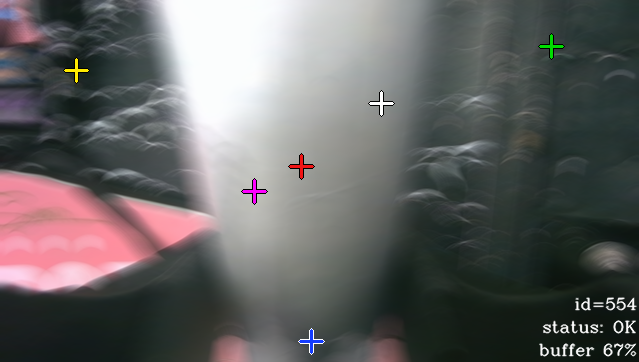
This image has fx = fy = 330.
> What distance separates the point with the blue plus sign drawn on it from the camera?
0.093 m
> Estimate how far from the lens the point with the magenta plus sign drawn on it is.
0.071 m
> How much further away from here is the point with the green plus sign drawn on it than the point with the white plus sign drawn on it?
0.160 m
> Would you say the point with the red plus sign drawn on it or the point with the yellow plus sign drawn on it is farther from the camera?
the point with the yellow plus sign drawn on it
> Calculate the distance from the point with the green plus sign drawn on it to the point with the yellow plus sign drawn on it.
0.445 m
